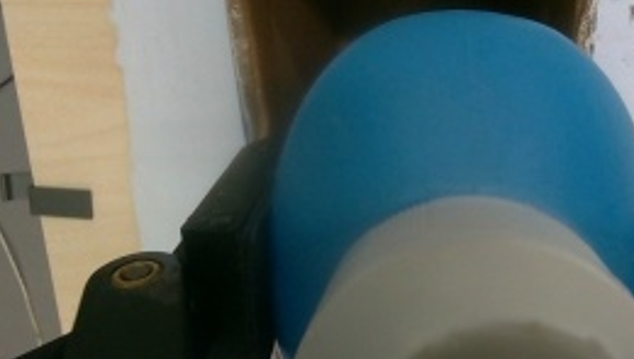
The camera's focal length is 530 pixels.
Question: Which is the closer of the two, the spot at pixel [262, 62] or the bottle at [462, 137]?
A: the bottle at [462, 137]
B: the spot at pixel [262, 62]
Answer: A

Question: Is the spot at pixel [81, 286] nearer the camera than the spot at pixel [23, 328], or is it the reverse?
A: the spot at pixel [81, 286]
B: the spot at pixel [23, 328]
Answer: A

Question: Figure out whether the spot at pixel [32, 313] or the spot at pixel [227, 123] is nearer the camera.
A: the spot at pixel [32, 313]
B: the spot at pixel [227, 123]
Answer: B

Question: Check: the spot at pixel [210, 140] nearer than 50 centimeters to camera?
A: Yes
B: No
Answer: A

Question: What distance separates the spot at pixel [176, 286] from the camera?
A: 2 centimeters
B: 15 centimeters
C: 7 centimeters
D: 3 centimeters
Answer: C

